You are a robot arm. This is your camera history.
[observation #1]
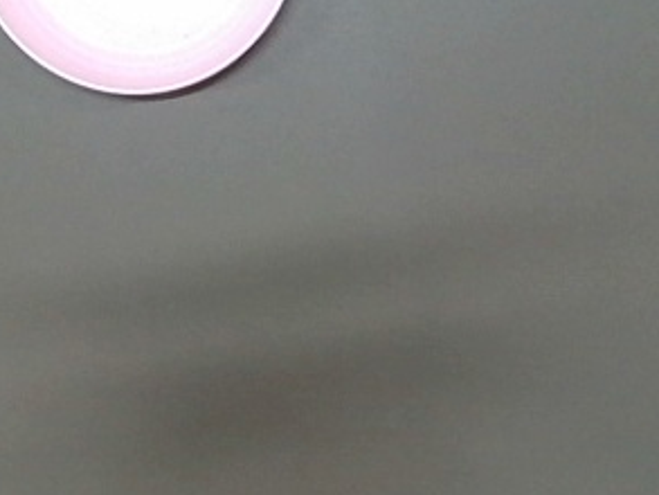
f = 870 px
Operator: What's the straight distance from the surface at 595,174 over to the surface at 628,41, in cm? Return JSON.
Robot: {"result_cm": 8.3}
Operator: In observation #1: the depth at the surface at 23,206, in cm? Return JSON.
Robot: {"result_cm": 54.4}
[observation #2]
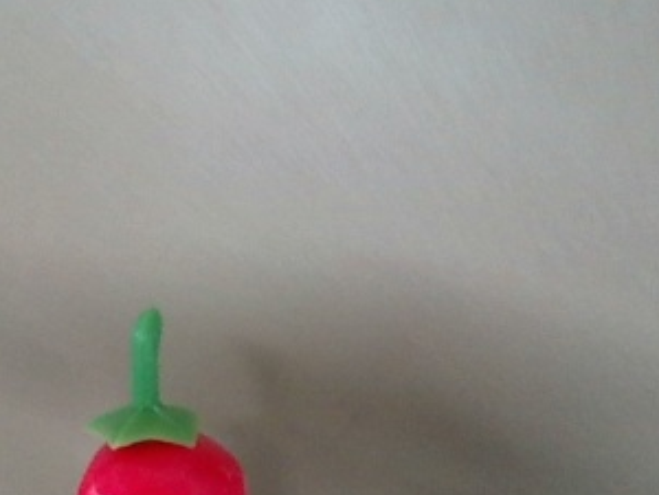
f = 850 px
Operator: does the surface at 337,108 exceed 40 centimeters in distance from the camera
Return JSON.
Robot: {"result": false}
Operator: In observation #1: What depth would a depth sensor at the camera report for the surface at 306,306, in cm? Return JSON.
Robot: {"result_cm": 56.7}
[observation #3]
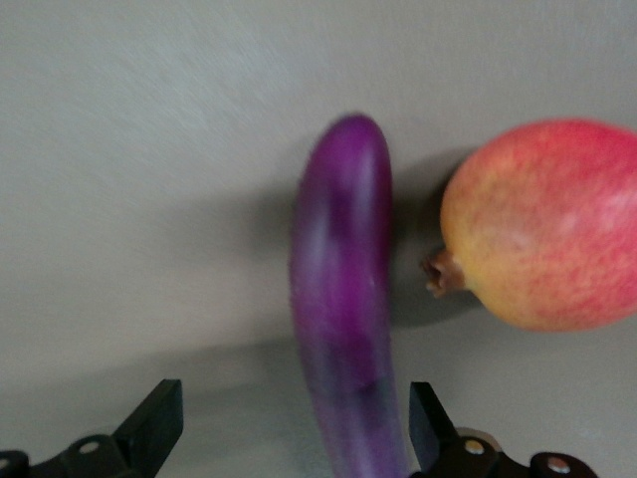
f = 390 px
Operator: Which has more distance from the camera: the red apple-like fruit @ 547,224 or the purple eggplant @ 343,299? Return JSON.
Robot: {"result": "purple eggplant"}
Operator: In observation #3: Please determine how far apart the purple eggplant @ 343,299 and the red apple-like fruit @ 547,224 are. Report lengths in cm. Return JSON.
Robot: {"result_cm": 7.3}
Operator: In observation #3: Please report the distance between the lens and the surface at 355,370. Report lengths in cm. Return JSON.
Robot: {"result_cm": 15.4}
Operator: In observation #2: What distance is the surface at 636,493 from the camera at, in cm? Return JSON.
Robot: {"result_cm": 20.3}
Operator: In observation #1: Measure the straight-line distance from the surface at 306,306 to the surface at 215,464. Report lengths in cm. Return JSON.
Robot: {"result_cm": 12.5}
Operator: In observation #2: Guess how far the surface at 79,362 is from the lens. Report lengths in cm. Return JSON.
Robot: {"result_cm": 20.4}
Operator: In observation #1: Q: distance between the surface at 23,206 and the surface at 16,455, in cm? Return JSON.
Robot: {"result_cm": 17.2}
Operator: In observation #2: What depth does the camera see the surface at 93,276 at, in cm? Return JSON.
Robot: {"result_cm": 20.3}
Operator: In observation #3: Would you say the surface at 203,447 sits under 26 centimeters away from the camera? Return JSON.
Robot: {"result": true}
